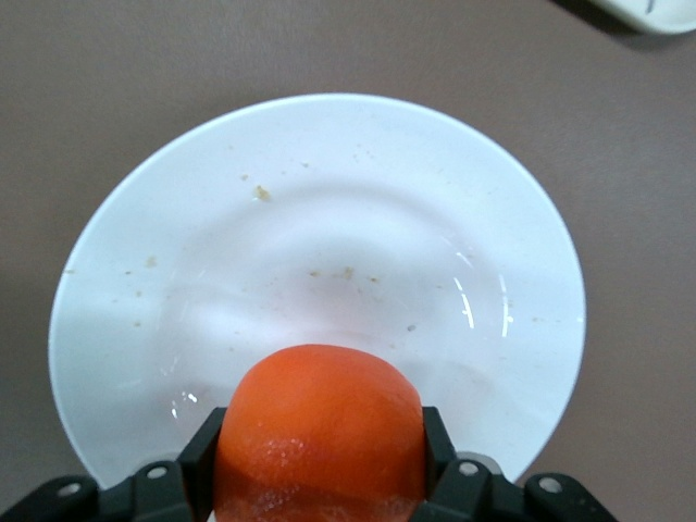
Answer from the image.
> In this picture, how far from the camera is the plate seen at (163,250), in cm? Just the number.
16.5
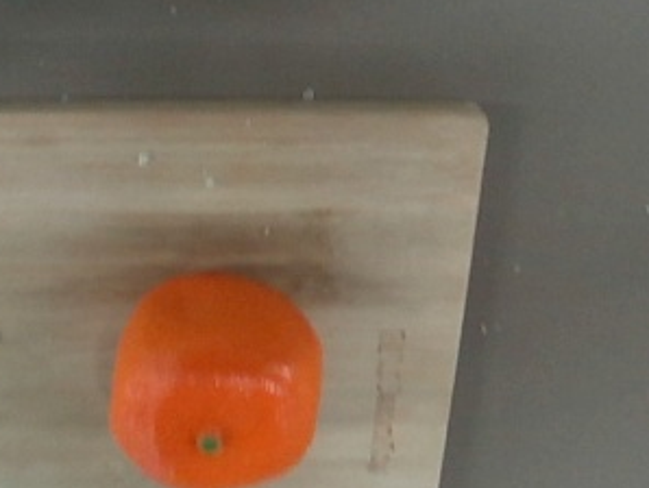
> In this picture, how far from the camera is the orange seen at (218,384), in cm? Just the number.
25.9
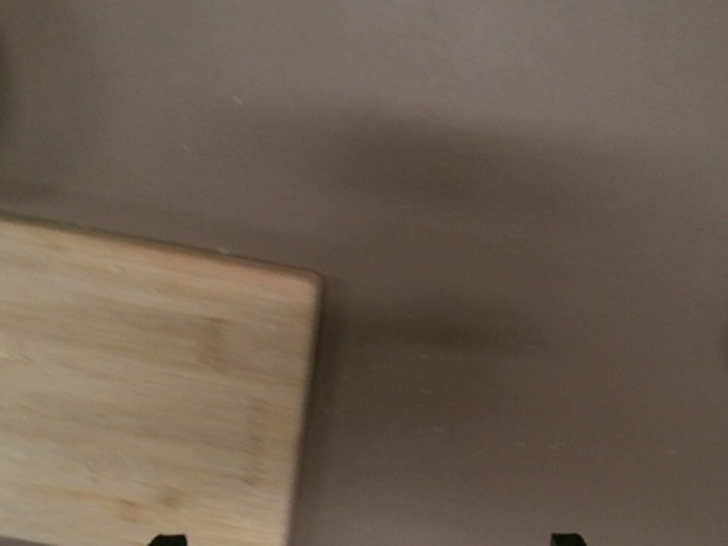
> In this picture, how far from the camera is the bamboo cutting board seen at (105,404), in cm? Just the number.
39.9
